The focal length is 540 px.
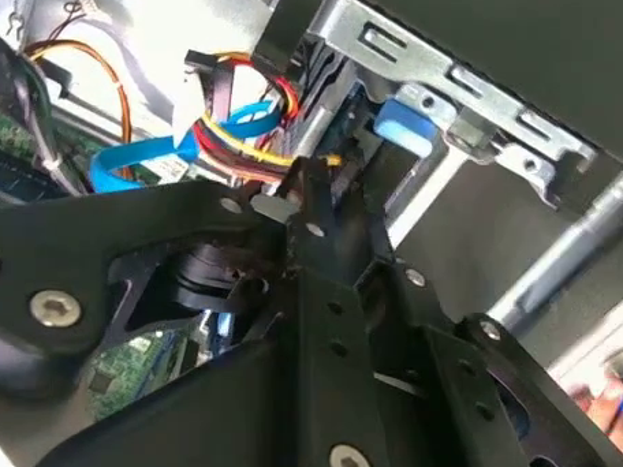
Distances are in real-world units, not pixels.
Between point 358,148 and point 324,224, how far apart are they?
47mm

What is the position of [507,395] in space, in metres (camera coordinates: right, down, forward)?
(0.038, 0.032, 0.106)

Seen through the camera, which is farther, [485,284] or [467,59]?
[485,284]

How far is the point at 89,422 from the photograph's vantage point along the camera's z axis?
0.07 metres

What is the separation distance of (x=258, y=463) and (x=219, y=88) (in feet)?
0.40

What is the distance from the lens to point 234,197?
0.11m

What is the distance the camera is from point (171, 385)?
2.82 inches

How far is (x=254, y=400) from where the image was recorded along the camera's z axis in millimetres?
74

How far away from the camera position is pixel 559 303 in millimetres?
163

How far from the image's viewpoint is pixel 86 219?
0.280 feet

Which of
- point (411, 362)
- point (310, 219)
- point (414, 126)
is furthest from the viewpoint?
point (414, 126)

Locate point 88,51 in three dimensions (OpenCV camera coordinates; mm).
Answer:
(-115, -94, 274)

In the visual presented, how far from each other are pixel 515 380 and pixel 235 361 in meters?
0.06

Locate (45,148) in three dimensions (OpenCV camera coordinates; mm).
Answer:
(-118, -38, 236)

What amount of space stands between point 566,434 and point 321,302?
51 mm

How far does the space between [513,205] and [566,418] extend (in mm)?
127

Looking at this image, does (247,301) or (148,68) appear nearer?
(247,301)

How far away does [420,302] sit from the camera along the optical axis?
0.383 ft

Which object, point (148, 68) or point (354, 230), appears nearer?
point (354, 230)

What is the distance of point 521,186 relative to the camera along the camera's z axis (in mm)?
215

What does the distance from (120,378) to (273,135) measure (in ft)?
0.88

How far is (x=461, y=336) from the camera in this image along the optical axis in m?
0.12

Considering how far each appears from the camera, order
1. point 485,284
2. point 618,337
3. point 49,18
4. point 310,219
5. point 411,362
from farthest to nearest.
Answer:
1. point 618,337
2. point 49,18
3. point 485,284
4. point 310,219
5. point 411,362
